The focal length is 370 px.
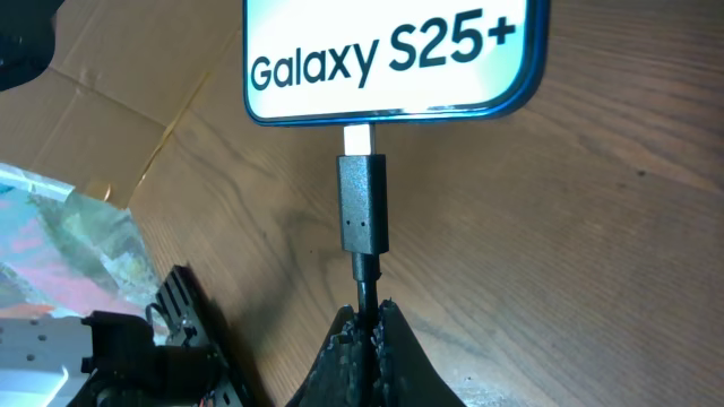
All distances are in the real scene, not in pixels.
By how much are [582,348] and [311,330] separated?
0.838ft

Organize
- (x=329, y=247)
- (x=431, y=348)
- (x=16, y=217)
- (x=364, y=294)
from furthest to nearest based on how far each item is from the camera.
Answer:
(x=16, y=217) > (x=329, y=247) > (x=431, y=348) > (x=364, y=294)

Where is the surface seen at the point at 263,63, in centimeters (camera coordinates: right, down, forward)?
(-2.5, -3.6, 9.5)

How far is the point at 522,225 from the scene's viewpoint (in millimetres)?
304

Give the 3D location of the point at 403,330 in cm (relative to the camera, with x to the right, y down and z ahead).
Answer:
(1.0, 2.7, 7.8)

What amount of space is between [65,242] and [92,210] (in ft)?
0.310

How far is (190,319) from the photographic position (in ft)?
1.651

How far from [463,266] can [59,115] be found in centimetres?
83.0

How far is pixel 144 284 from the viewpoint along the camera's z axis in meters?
0.996

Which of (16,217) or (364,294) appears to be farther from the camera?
(16,217)

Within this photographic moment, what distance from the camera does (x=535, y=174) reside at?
31.2cm

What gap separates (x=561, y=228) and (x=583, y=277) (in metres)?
0.040

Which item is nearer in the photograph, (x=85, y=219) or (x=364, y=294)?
(x=364, y=294)

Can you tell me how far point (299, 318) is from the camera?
0.416 metres

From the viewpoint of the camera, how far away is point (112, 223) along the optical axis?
88.1 centimetres

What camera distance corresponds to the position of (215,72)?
2.662ft

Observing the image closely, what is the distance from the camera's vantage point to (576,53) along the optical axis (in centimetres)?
32.8

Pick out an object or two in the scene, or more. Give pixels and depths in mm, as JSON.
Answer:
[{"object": "phone", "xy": [389, 57], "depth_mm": 76}]
